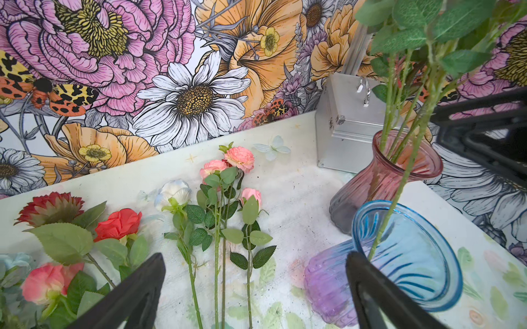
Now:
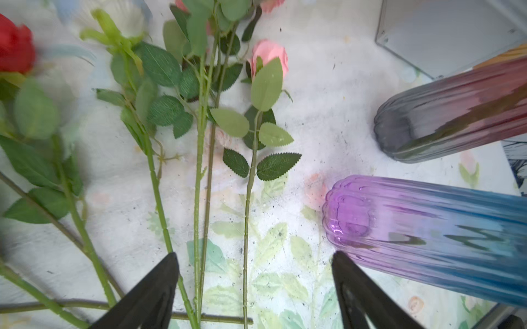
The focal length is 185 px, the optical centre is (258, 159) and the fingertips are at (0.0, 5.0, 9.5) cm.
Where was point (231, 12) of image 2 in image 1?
[228, 180]
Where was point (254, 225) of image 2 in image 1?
[257, 307]
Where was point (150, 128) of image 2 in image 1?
[190, 248]
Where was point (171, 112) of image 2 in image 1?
[200, 236]
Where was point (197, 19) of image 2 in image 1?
[212, 188]
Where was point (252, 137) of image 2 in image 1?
[246, 241]
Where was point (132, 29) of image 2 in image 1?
[183, 200]
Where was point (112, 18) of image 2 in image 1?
[175, 199]
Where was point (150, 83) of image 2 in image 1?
[190, 223]
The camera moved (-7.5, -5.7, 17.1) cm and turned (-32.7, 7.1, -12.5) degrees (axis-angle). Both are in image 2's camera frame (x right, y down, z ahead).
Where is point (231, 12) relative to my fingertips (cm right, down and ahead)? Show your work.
Match in image 1: (228, 180)
Lens distortion: small, but non-square pixels can throw off triangulation
Estimated depth ≈ 21.3 cm
Right of the camera ≈ -3.0 cm
Down from the camera ≈ -15.9 cm
From the fingertips = (right, down, depth) − fingertips = (-3.0, -15.9, 21.3) − (0.0, 5.0, 9.5) = (-3.0, -20.9, 11.8) cm
Between the fingers? no
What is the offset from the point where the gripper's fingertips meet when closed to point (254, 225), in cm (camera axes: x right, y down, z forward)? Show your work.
Match in image 1: (257, 307)
Lens distortion: small, but non-square pixels can throw off triangulation
Estimated depth ≈ 23.3 cm
Right of the camera ≈ -0.4 cm
Down from the camera ≈ 7.8 cm
From the fingertips = (right, down, depth) − fingertips = (-0.4, 7.8, 23.3) − (0.0, 5.0, 9.5) = (-0.4, 2.8, 13.8) cm
Between the fingers? no
